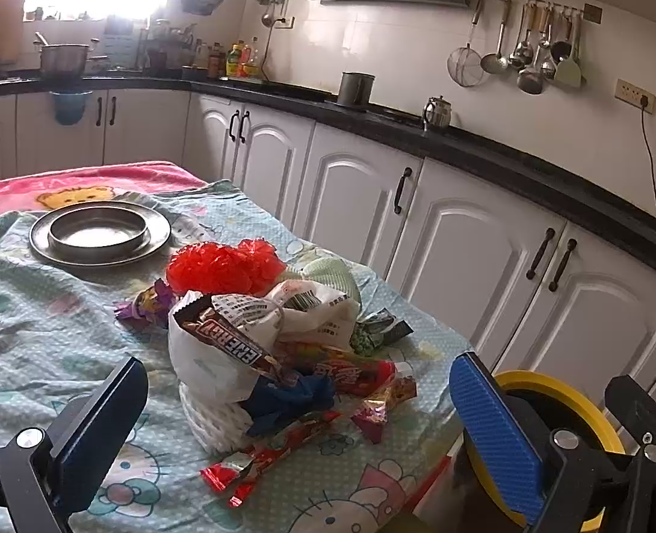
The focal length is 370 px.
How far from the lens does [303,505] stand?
0.209 m

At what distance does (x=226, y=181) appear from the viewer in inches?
27.82

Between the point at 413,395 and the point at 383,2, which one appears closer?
the point at 413,395

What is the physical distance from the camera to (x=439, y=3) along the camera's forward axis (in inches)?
47.87

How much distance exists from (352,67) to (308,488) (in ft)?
5.777

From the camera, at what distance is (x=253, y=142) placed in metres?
1.331

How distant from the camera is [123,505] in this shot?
0.165 m

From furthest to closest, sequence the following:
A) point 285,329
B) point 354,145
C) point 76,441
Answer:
point 354,145 → point 285,329 → point 76,441

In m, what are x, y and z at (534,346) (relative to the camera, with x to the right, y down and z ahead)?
(0.504, 0.194, 0.787)

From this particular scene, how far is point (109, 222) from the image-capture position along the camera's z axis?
1.513 feet

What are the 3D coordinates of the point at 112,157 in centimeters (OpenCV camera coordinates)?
(-94.8, -48.6, 139.3)

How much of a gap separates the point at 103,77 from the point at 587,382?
1990 millimetres

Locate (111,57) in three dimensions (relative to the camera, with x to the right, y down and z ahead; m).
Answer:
(-1.153, -1.150, 1.529)

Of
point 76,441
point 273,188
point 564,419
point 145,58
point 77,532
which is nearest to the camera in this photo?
point 76,441

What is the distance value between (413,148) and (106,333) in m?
0.831

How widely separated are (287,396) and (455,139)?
1.156 m

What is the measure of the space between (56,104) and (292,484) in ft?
5.124

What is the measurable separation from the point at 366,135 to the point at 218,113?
0.779 m

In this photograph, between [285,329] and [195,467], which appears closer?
[195,467]

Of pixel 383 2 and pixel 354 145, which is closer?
pixel 354 145

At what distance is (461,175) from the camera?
0.840m

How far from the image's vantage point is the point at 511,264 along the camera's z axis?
0.798m

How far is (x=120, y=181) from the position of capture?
64.0 cm
